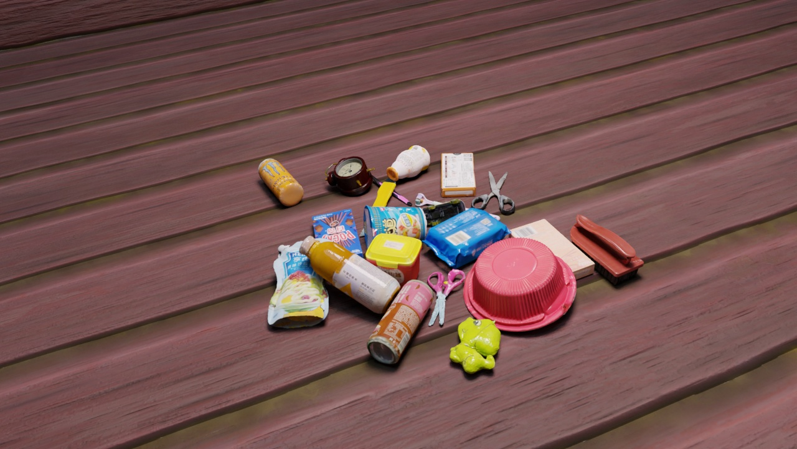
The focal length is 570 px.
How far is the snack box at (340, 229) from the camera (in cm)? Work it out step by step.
Endpoints: (314, 233), (358, 233)
Actual span ≈ 8.9 cm
Span in the image = 358 − 314 = 44 px
Depth = focal length × actual span ÷ span in the image = 570 × 8.9 ÷ 44 = 115.3 cm
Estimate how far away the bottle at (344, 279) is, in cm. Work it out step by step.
Endpoints: (301, 242), (391, 300)
Actual span ≈ 18.7 cm
Span in the image = √((391 − 301)² + (300 − 242)²) = 107 px
Depth = focal length × actual span ÷ span in the image = 570 × 18.7 ÷ 107 = 99.6 cm
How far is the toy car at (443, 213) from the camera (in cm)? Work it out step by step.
Endpoints: (425, 217), (464, 205)
Actual span ≈ 8.4 cm
Span in the image = √((464 − 425)² + (217 − 205)²) = 41 px
Depth = focal length × actual span ÷ span in the image = 570 × 8.4 ÷ 41 = 116.8 cm
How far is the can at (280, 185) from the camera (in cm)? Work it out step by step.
Endpoints: (263, 160), (298, 203)
Actual span ≈ 12.7 cm
Span in the image = √((298 − 263)² + (203 − 160)²) = 55 px
Depth = focal length × actual span ÷ span in the image = 570 × 12.7 ÷ 55 = 131.6 cm
